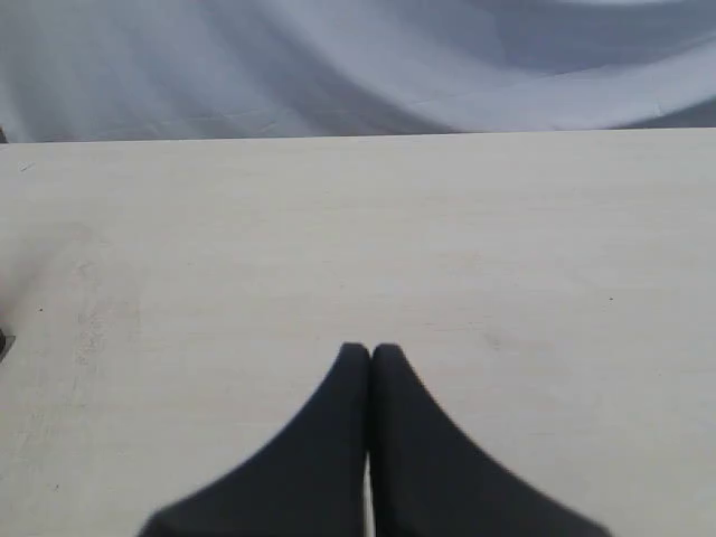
Operator: Let me know the depth of the spot at pixel 658,446. [millimetres] A rough figure will do.
Robot: 321
Operator: Check whether the spot at pixel 68,483 lies at a greater depth than the spot at pixel 392,280. (Y/N)
Robot: N
Operator: between the spot at pixel 358,490 and the spot at pixel 508,304 which is further from camera
Robot: spot at pixel 508,304
Operator: What's the depth to the spot at pixel 405,271 in millimetres? A rough figure will do.
Robot: 467
Operator: What distance is the spot at pixel 229,250 from the camera at in millimetres? A rough figure will do.
Robot: 499
